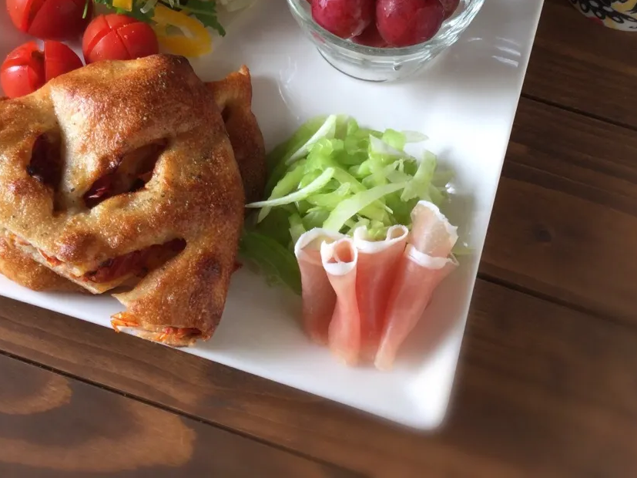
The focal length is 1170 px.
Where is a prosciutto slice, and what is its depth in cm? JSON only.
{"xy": [416, 277], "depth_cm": 43.5}
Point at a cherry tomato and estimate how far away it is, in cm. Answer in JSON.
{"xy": [45, 2], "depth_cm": 48.5}
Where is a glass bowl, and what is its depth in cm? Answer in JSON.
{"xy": [370, 56], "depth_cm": 46.3}
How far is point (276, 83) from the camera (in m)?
0.498
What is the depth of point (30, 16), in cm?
48.4
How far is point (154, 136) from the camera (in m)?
0.434
